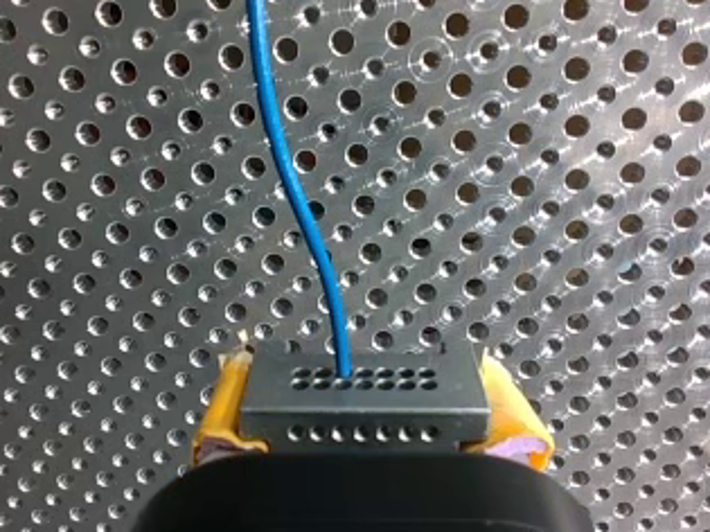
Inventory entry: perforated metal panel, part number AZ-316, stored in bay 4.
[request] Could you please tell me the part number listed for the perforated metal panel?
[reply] The part number listed is AZ-316.
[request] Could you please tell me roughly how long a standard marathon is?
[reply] About 42.2 kilometres.
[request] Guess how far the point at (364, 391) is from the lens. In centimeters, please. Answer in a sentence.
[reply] The point at (364, 391) sits 11.0 cm from the camera.
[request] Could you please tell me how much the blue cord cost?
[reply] Sorry, the photo can't show its price.
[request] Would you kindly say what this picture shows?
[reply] It shows a blue cord leading to a grey, perforated piece with yellow-orange parts at its sides, in front of a metal surface full of round holes.
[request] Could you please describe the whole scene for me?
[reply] A blue cable or cord runs down from the top of the photo to a grey piece with rows of small holes. On either side of that piece are yellow-orange parts, with a black rounded shape at the bottom edge. Behind everything is a shiny metal surface covered in round holes.
